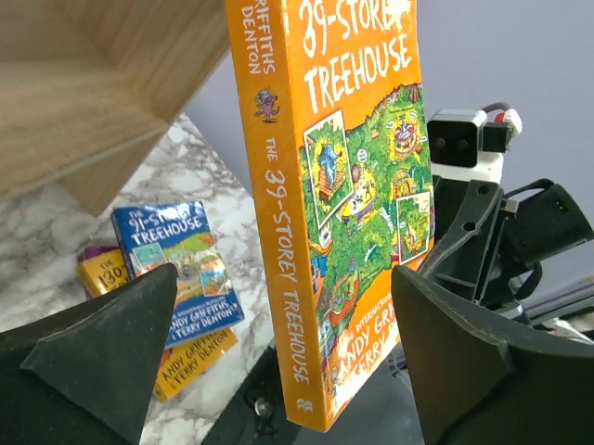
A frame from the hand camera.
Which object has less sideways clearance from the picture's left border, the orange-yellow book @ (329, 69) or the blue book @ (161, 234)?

The blue book.

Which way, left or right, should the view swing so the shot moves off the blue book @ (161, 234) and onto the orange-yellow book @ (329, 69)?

Right.

